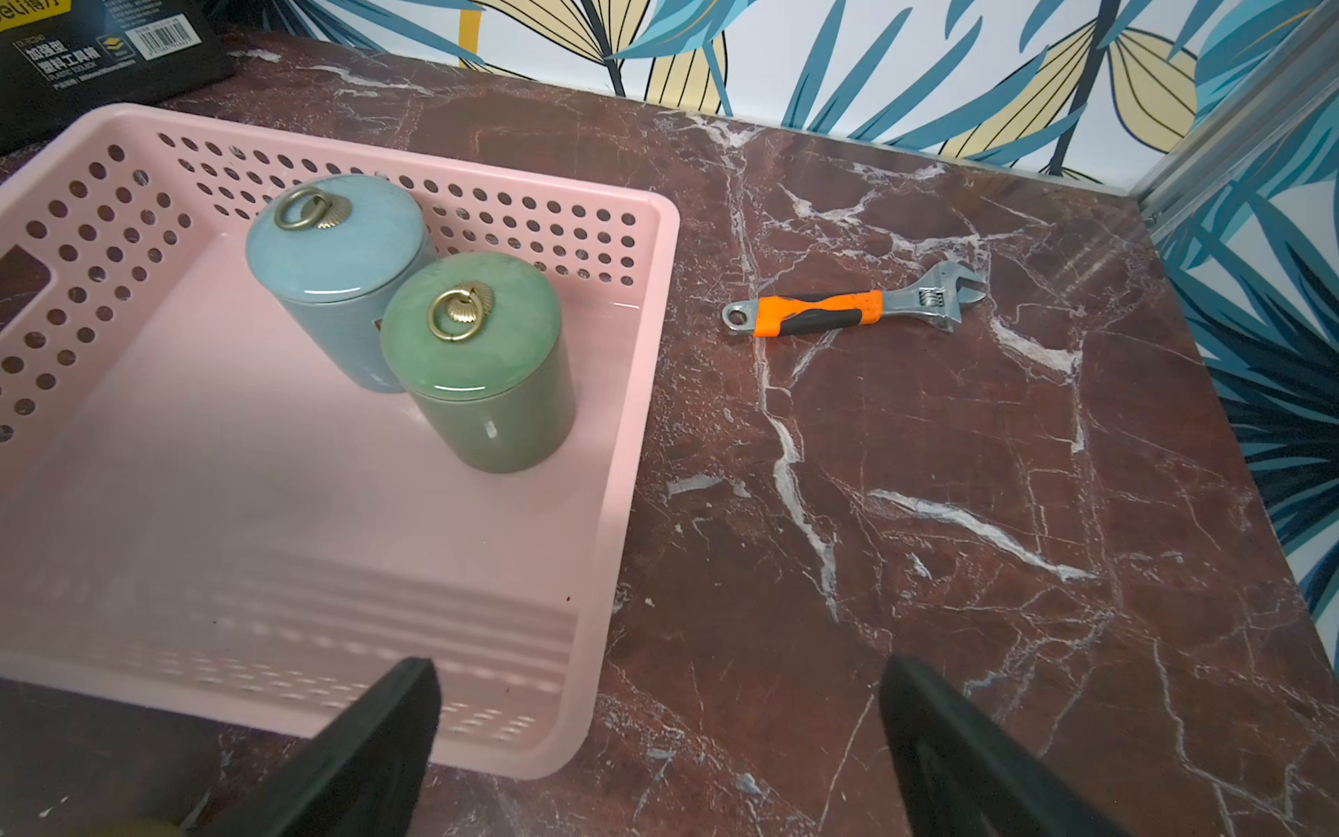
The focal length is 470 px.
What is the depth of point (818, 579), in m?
0.259
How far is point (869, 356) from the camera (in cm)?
33.1
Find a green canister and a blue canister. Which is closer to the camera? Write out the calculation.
Green canister: pixel (471, 326), depth ≈ 20.0 cm
Blue canister: pixel (337, 242), depth ≈ 22.0 cm
Depths: 20.0 < 22.0
Answer: green canister
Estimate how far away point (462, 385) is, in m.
0.198
